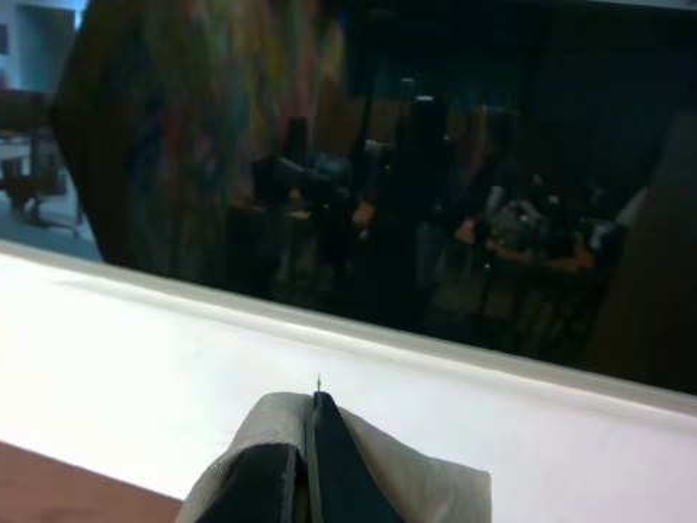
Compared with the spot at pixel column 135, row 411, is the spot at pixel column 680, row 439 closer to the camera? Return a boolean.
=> true
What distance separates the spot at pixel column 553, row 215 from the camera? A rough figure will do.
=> approx. 59 centimetres
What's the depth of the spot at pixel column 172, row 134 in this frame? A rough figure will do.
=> approx. 63 centimetres
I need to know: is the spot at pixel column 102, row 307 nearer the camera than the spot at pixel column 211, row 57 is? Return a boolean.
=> false
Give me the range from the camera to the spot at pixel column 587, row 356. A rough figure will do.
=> approx. 64 centimetres
